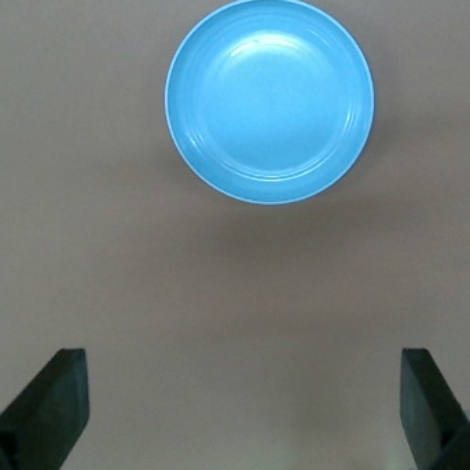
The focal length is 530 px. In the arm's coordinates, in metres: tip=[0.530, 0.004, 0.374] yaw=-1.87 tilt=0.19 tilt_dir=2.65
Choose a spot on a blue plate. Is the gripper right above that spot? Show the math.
Blue plate: at (270, 83)
Where the gripper would land: (281, 119)
Gap right in the image ≈ -0.010 m
Gap up in the image ≈ 0.036 m
Image right, in the arm's axes = (cos(yaw), sin(yaw)) = (cos(-1.87), sin(-1.87)) = (-0.295, -0.956)
Image up, in the arm's axes = (-sin(yaw), cos(yaw)) = (0.956, -0.295)
Move = gap right · image right + gap up · image up = -0.010 · (-0.295, -0.956) + 0.036 · (0.956, -0.295) = (0.037, -0.001) m
New position = tip + move = (0.530, 0.004) + (0.037, -0.001) = (0.567, 0.003) m
Distance to move = √(0.037² + (-0.001)²) = 0.037 m
Lined up (within 0.02 m)? 0.037 ≥ 0.02, so no
